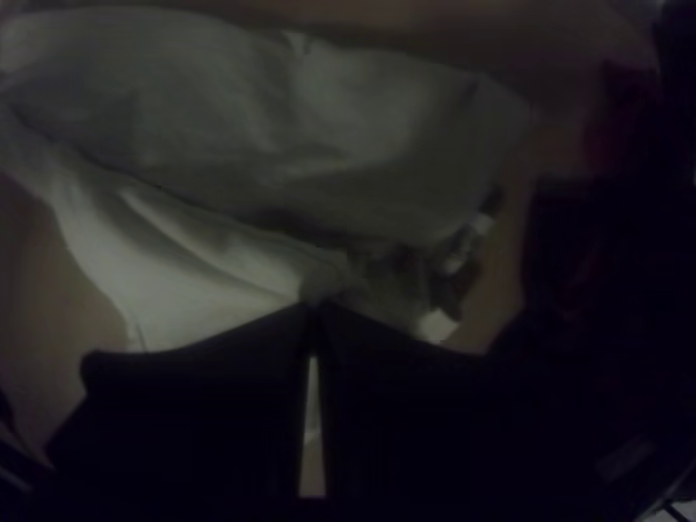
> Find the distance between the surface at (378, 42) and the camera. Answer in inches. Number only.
7.1
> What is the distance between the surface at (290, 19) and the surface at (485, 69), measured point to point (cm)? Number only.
13.9
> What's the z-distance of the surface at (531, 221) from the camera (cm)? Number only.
18.0
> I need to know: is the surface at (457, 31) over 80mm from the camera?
Yes
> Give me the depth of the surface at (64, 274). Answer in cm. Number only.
19.5
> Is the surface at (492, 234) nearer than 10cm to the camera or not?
No
